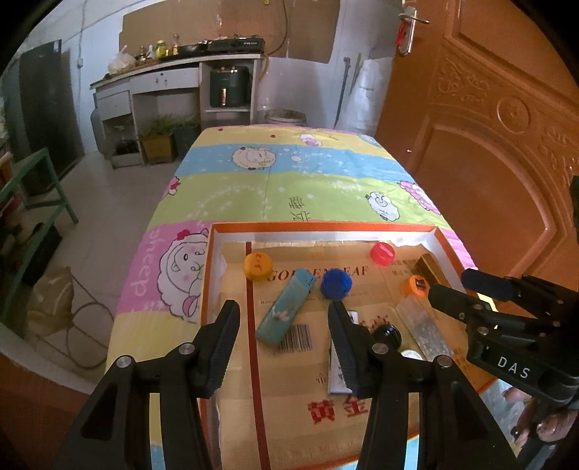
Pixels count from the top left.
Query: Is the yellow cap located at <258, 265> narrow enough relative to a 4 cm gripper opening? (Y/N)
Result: Y
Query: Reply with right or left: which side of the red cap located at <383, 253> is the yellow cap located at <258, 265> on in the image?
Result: left
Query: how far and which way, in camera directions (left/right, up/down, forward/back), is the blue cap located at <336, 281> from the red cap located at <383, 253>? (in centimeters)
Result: left 6.5 cm, then down 2.6 cm, then back 3.5 cm
